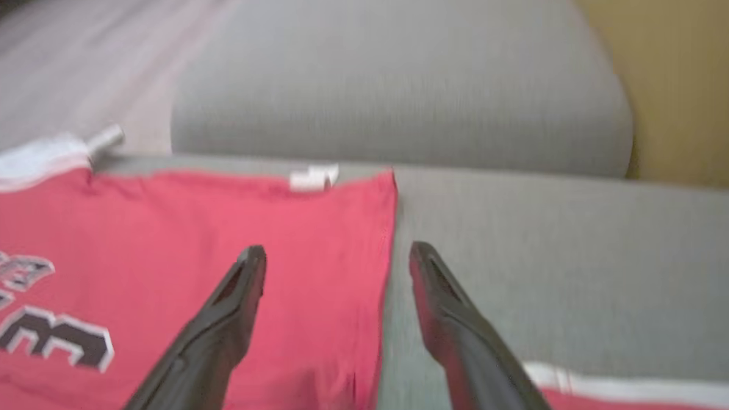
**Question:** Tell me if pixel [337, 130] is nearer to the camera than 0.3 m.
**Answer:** No

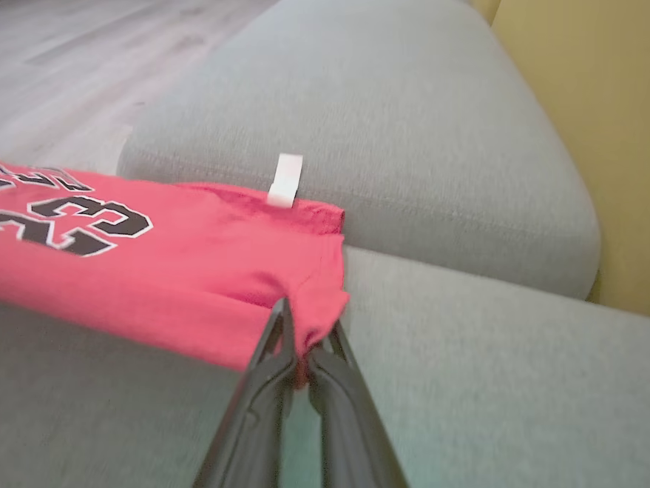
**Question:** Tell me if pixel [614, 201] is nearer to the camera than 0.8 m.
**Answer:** Yes

